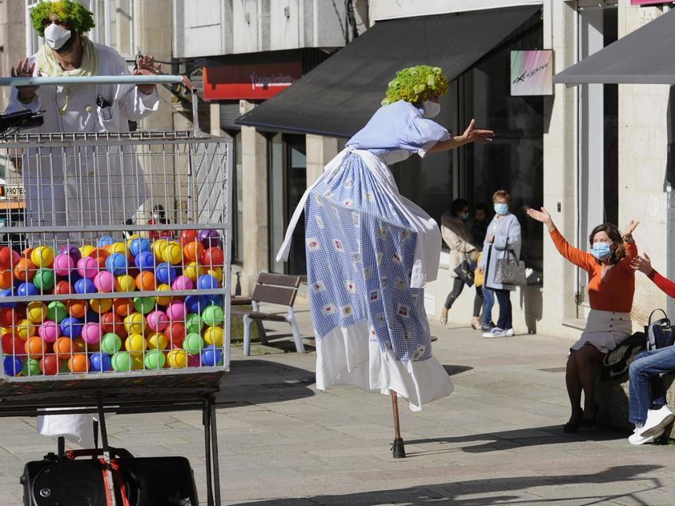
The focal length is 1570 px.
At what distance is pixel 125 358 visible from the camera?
5.80 m

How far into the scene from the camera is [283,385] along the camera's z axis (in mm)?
13238

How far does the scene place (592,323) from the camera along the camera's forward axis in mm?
10128

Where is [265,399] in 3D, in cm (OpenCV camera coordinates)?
(-57, 115, 1230)

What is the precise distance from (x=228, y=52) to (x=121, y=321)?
799 inches

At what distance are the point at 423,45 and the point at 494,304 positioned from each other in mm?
3387

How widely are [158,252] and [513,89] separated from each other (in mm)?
11565

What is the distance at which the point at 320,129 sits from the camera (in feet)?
62.3

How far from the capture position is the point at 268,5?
24.1 m

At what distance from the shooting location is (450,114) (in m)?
19.7

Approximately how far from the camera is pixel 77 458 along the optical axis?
7.56m

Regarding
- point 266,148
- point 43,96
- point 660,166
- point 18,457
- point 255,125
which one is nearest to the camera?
point 43,96

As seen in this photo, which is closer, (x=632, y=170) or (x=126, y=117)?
(x=126, y=117)

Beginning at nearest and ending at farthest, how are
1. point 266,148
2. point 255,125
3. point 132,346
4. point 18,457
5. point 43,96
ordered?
point 132,346, point 43,96, point 18,457, point 255,125, point 266,148

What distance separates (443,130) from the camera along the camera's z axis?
8793mm

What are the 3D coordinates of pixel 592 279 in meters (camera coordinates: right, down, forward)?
(1.66, 0.17, 10.18)

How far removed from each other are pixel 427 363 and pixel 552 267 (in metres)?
8.05

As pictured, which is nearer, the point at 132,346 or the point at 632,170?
the point at 132,346

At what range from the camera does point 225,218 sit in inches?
237

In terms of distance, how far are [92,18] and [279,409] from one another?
438 cm

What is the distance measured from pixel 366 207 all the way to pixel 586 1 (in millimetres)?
8331

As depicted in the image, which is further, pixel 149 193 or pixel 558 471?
pixel 558 471

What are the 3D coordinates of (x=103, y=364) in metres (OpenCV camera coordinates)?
(-0.86, 0.41, 5.80)
